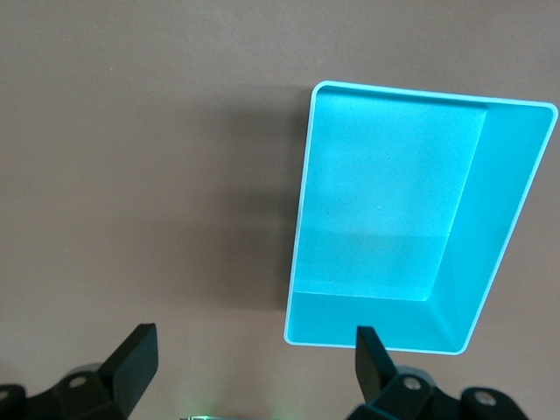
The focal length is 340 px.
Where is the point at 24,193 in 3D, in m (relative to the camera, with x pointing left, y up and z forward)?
(0.356, 0.024, 0.464)

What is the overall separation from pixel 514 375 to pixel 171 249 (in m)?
0.632

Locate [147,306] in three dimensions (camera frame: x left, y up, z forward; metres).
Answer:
(0.215, -0.152, 0.537)

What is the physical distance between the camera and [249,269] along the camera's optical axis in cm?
51.1

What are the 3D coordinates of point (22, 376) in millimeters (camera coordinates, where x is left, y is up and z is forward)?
(458, -292, 593)

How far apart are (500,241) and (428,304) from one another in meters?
0.178

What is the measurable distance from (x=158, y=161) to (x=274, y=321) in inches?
12.01

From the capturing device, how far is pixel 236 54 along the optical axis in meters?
0.400

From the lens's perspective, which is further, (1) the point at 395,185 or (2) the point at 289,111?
(1) the point at 395,185

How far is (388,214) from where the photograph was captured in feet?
1.571

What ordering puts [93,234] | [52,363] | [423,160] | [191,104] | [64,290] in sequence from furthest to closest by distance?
1. [52,363]
2. [64,290]
3. [93,234]
4. [423,160]
5. [191,104]

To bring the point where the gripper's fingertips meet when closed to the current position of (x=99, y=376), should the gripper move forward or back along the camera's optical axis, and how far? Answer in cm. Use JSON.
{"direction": "back", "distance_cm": 5.2}

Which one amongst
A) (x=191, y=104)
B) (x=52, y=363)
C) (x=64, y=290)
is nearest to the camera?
(x=191, y=104)

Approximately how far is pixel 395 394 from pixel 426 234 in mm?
428

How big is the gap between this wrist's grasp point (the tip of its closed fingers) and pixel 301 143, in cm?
31.6

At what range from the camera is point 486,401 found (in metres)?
0.094

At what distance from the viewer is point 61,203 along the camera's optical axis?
0.470m

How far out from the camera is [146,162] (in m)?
0.449

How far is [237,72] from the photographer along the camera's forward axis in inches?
16.05

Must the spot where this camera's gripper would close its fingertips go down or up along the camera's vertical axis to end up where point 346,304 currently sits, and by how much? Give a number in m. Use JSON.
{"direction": "down", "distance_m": 0.081}

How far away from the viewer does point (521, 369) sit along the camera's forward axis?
1.948 feet

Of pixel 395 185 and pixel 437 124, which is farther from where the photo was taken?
pixel 395 185

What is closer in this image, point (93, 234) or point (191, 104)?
point (191, 104)

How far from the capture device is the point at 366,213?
0.478 meters

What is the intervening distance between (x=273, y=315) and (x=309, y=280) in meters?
0.087

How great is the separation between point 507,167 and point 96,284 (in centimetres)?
58.6

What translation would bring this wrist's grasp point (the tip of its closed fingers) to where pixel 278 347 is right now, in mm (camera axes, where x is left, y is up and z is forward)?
(-5, -171, 406)
